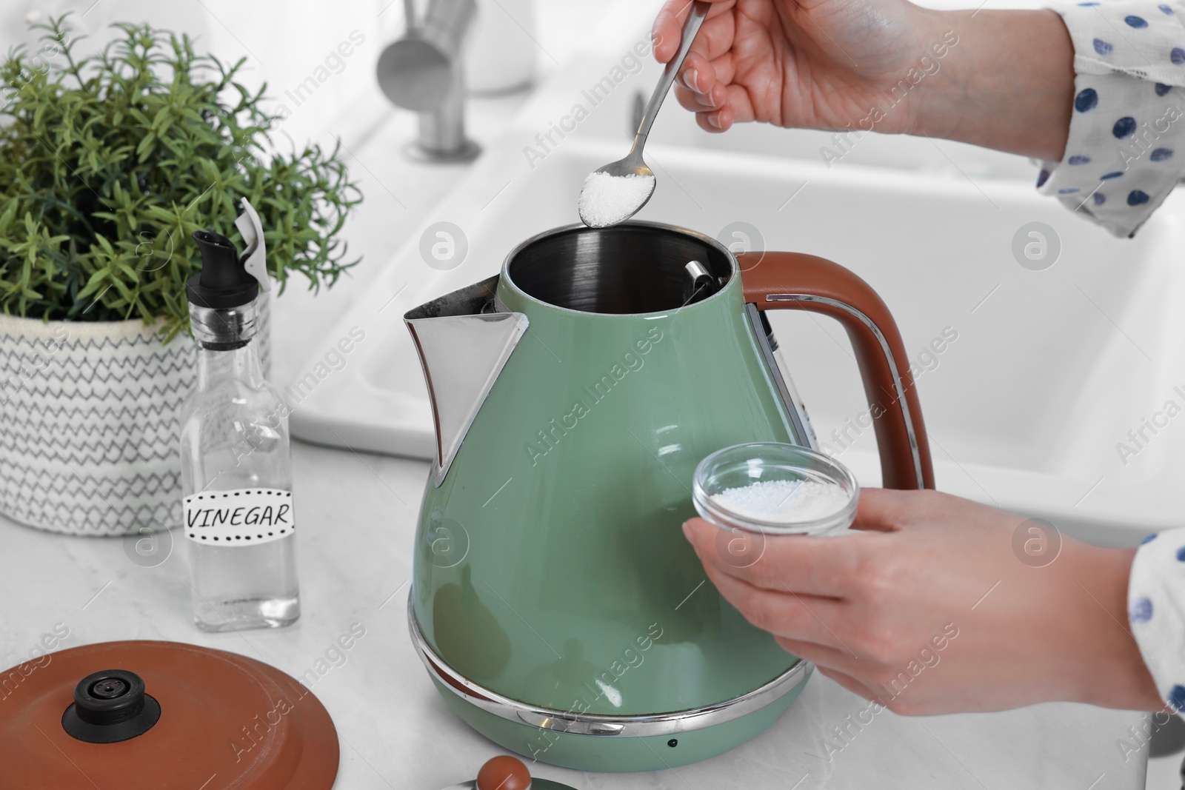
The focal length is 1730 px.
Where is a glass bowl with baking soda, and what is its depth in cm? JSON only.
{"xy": [775, 491], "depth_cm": 66.3}
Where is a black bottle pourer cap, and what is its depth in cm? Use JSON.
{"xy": [219, 275], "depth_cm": 73.3}
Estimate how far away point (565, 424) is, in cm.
68.1
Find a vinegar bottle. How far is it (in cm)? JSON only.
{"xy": [235, 458], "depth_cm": 80.0}
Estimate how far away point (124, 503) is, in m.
0.86
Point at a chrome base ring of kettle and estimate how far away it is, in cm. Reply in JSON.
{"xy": [610, 731], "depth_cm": 69.5}
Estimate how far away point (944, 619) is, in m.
0.65
